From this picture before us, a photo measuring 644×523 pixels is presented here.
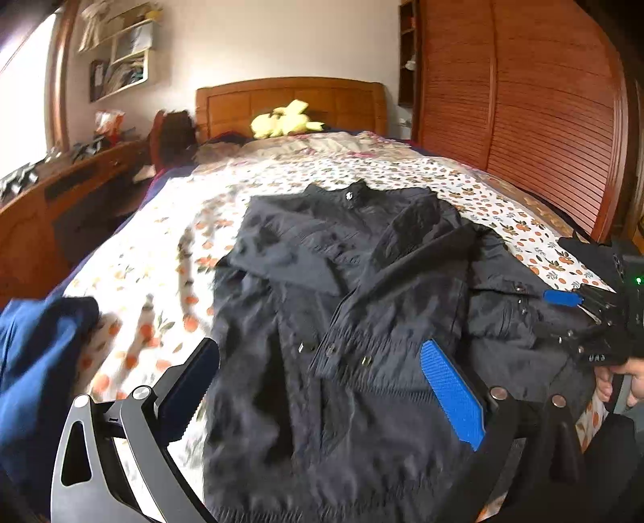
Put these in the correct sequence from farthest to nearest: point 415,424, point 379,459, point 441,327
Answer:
point 441,327 → point 415,424 → point 379,459

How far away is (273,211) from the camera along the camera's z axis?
18.83 inches

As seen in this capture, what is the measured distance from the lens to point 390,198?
0.610m

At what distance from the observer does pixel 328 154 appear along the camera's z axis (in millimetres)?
1206

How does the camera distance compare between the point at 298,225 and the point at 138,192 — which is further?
the point at 138,192

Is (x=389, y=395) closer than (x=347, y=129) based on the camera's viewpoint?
Yes

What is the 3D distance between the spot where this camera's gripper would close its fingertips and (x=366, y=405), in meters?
0.114

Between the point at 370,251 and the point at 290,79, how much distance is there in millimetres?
1806

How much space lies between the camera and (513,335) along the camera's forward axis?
21.1 cm

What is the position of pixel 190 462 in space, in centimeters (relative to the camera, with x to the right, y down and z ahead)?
(-10.3, 15.2, 13.1)

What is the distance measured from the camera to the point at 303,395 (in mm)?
200

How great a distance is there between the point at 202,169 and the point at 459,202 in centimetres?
112.9

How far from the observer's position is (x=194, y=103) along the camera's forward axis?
4.654 ft

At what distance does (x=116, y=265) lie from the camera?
387mm

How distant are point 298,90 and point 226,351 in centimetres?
193.5

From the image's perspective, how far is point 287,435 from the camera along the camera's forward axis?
6.38 inches

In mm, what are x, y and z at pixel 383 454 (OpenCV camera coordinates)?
(48, 139, 145)

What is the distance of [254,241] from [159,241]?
0.815 feet

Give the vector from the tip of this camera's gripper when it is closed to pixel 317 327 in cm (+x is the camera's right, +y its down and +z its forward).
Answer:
(-0.3, 2.9, 14.3)

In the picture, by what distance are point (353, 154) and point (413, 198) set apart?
32.01 inches

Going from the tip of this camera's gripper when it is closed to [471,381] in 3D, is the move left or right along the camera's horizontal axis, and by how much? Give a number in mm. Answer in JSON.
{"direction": "right", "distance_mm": 55}

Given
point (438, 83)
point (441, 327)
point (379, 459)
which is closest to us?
point (379, 459)

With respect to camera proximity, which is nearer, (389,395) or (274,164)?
(389,395)

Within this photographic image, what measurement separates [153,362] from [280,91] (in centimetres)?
192.8

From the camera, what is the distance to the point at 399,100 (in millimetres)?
1722

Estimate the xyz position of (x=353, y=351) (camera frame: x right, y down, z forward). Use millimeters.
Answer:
(33, 80, 236)

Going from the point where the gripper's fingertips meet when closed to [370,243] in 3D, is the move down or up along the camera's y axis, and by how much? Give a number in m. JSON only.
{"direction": "up", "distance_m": 0.081}
